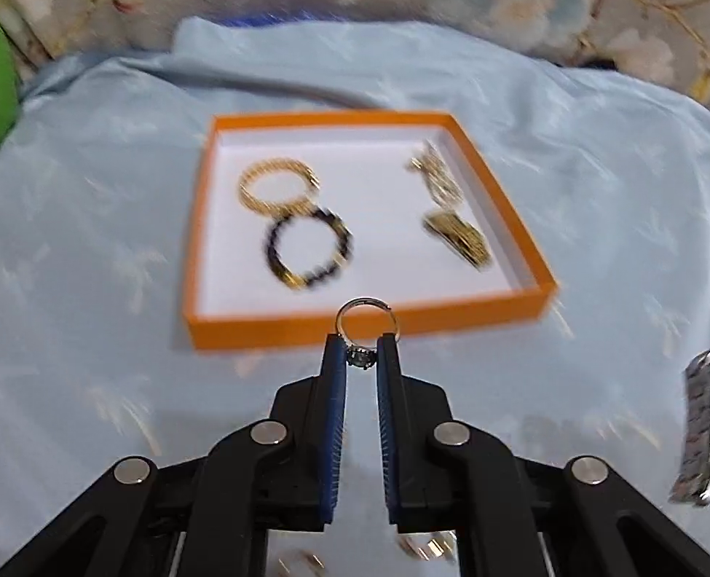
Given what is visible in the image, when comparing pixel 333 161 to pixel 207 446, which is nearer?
pixel 207 446

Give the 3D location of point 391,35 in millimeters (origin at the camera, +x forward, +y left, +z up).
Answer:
(406, -38, 258)

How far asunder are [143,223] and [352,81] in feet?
0.739

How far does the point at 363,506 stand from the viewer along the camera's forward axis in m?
0.186

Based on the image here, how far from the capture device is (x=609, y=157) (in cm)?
37.6

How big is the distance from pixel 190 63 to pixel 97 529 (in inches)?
16.54

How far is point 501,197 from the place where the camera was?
0.300 metres

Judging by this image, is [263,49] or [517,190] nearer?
[517,190]

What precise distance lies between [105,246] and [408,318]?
20.4cm

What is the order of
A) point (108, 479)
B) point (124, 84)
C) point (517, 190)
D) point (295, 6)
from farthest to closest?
point (295, 6) > point (124, 84) > point (517, 190) > point (108, 479)

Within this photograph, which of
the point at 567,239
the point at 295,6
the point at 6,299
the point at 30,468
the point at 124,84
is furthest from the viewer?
the point at 295,6

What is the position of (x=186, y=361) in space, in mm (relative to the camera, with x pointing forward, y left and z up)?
(226, 89, -41)

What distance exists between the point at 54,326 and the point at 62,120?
24.4 centimetres

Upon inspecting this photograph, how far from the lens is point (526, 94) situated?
1.291 feet

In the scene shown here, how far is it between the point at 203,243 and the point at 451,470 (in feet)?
0.768

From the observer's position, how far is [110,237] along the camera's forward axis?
27.5cm

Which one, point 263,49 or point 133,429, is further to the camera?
point 263,49

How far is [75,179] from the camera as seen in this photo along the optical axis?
11.74 inches

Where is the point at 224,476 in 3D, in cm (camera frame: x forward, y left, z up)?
(7.1, 2.2, -3.3)

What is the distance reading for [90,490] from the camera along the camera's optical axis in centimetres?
6.4

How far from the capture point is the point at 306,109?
38.3 cm

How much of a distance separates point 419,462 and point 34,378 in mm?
228

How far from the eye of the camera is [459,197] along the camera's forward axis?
33.2 centimetres
